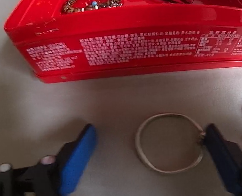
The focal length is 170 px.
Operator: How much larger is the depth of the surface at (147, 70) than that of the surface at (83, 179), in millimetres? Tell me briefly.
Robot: The surface at (147, 70) is 27 mm farther back.
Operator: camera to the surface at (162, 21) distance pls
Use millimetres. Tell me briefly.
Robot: About 91 mm.
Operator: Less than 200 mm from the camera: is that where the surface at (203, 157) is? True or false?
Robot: true
